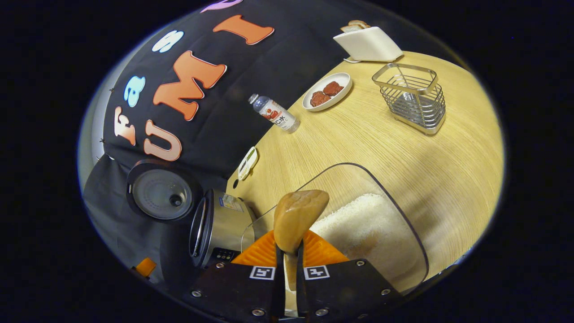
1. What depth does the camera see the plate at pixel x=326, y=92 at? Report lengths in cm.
~41.9 cm
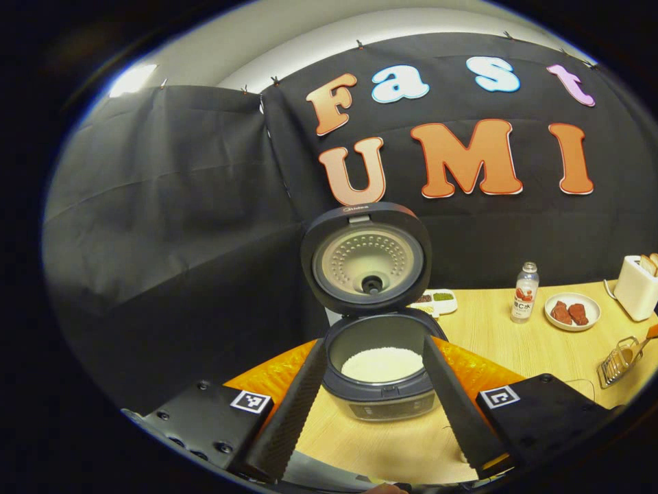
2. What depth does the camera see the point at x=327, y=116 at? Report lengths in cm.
~80.3 cm
